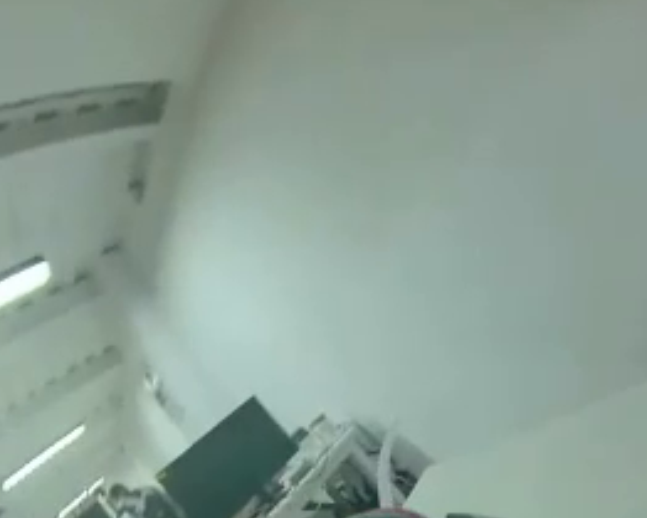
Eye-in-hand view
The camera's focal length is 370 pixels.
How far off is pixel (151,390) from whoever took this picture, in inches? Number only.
122.5
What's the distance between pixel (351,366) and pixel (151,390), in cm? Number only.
225.8
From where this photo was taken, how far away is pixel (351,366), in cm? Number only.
173.8
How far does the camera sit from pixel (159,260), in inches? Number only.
102.6
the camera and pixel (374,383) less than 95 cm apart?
No.
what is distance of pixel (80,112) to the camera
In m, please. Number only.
1.870
